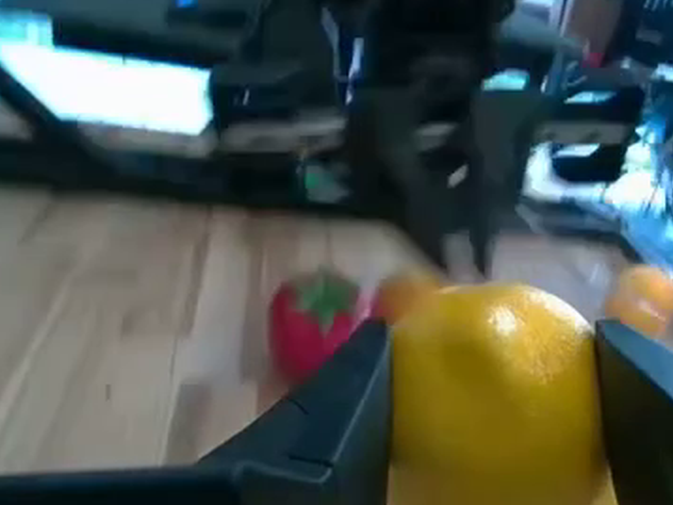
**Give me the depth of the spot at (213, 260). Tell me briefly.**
I'd estimate 20.0 inches.

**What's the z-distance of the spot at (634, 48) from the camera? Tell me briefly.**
Somewhere near 85.3 inches.

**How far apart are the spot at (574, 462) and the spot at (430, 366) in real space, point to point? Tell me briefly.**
About 1.1 inches apart.

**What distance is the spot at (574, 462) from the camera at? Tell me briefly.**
The camera is 3.6 inches from the spot at (574, 462).

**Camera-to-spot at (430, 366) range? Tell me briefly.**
I'd say 4.0 inches.

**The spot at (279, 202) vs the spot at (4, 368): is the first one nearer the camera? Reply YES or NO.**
NO

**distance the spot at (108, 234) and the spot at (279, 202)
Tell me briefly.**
It's about 5.7 inches.

